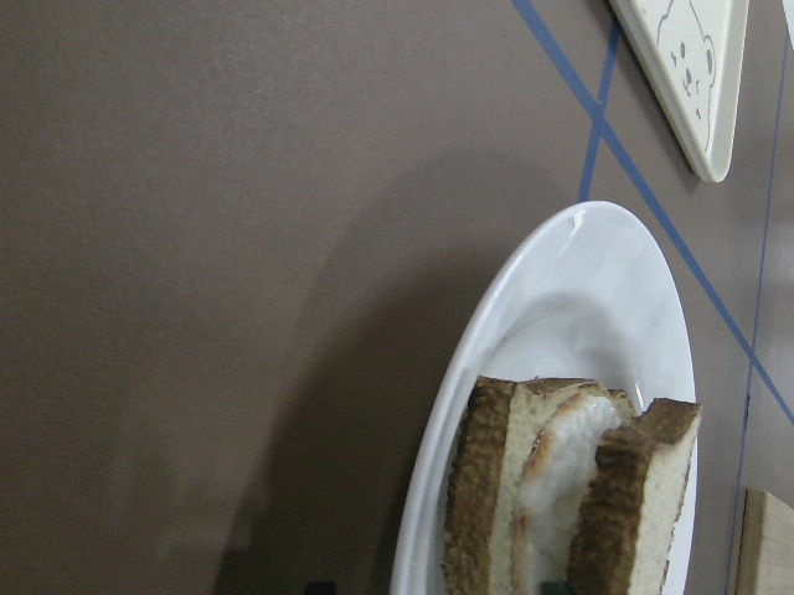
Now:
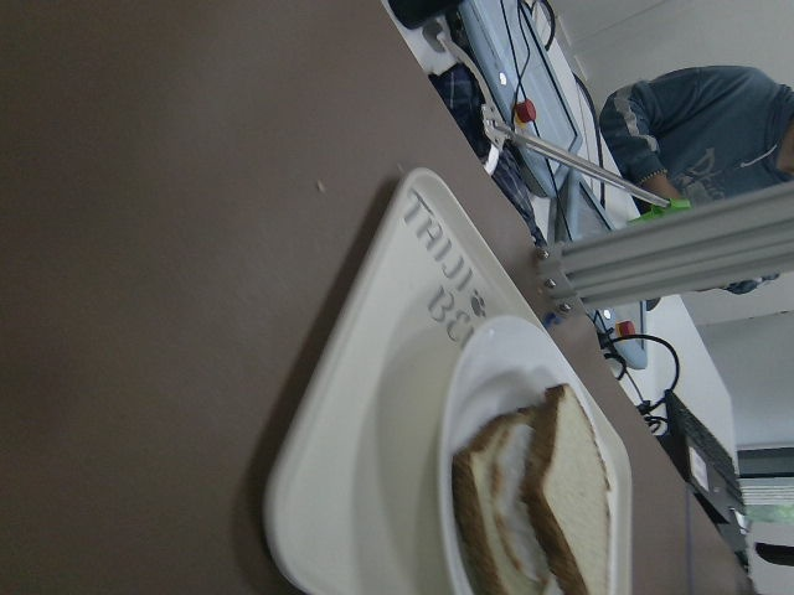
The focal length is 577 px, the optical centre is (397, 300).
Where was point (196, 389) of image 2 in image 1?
out of view
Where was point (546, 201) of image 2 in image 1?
out of view
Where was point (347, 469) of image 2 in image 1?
out of view
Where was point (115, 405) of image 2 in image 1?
out of view
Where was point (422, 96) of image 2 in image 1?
out of view
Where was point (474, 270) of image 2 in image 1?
out of view
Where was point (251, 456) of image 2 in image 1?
out of view
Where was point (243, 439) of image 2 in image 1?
out of view
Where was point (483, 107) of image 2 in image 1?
out of view
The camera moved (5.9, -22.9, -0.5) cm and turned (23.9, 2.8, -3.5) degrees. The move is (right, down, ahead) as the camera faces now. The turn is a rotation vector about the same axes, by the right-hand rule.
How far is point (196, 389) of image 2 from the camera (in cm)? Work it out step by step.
Same point in image 1: out of view, so can't triangulate
Depth ~ 23.6 cm
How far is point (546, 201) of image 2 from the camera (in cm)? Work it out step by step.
Same point in image 1: out of view, so can't triangulate
Depth ~ 81.4 cm
